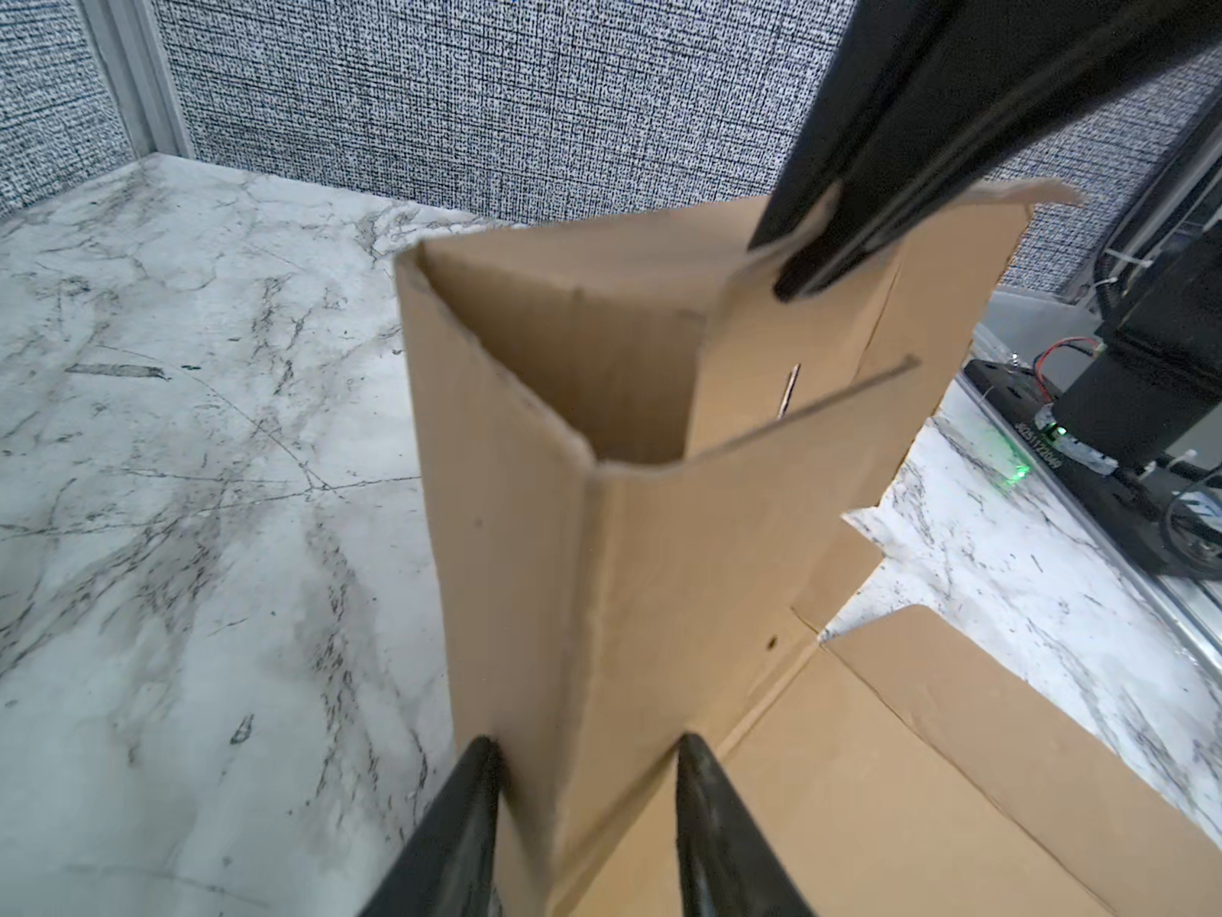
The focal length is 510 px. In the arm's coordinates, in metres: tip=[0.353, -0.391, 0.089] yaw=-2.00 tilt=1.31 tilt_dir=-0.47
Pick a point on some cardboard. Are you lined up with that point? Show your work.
Cardboard: at (924, 788)
Where the gripper would land if it went straight down: (533, 870)
Offset right in the image: about 0.138 m
Offset up in the image: about 0.028 m
Image right, in the arm's axes = (cos(yaw), sin(yaw)) = (cos(-2.00), sin(-2.00)) = (-0.416, -0.909)
Image up, in the arm's axes = (-sin(yaw), cos(yaw)) = (0.909, -0.416)
Move = offset right * image right + offset up * image up = 0.138 * (-0.416, -0.909) + 0.028 * (0.909, -0.416) = (-0.032, -0.137) m
Target = tip + move = (0.353, -0.391) + (-0.032, -0.137) = (0.321, -0.528) m
Length of the move = sqrt((-0.032)^2 + (-0.137)^2) = 0.141 m
Lined up (within 0.02 m)? 0.141 >= 0.02, so no
